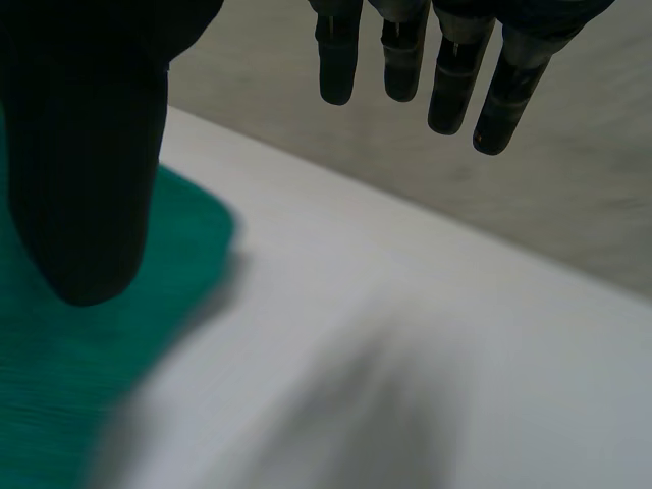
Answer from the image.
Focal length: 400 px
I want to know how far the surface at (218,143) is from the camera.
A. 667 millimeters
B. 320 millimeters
A
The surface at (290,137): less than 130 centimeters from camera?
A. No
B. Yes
B
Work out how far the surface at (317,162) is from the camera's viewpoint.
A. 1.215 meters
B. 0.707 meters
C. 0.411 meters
B
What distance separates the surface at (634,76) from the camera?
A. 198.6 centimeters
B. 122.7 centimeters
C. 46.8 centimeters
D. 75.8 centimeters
C
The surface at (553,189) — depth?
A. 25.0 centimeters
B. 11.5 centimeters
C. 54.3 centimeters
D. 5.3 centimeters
C
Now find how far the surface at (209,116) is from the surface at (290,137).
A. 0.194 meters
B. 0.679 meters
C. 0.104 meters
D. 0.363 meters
A
